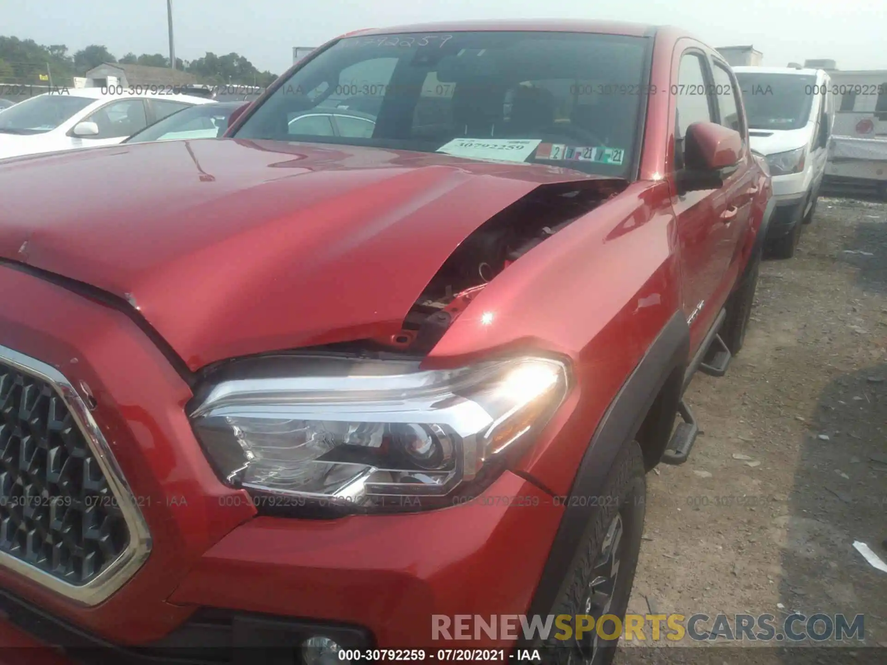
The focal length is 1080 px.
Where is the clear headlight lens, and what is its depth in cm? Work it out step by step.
Pixel: (374, 426)
Endpoints: (201, 443), (558, 405)
Size in the image = √((558 - 201)² + (443 - 405)²) = 359 px
Real size ≈ 58.3 cm
Depth = focal length × real size / size in the image = 1080 × 58.3 / 359 = 175.4 cm
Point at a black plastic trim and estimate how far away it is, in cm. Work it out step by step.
Pixel: (608, 452)
Endpoints: (517, 646), (679, 311)
Size in the image = √((679 - 517)² + (646 - 311)²) = 372 px
Real size ≈ 69.1 cm
Depth = focal length × real size / size in the image = 1080 × 69.1 / 372 = 200.6 cm
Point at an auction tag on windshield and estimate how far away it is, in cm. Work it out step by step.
Pixel: (491, 148)
Endpoints: (437, 148), (535, 148)
Size in the image = 535 - 437 = 98 px
Real size ≈ 24.5 cm
Depth = focal length × real size / size in the image = 1080 × 24.5 / 98 = 270.0 cm
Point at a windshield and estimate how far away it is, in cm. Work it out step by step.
Pixel: (468, 96)
Endpoints: (266, 99), (646, 99)
Size in the image = 646 - 266 = 380 px
Real size ≈ 101.5 cm
Depth = focal length × real size / size in the image = 1080 × 101.5 / 380 = 288.5 cm
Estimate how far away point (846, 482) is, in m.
3.346
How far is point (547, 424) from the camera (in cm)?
182.8
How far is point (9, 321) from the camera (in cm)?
174.3
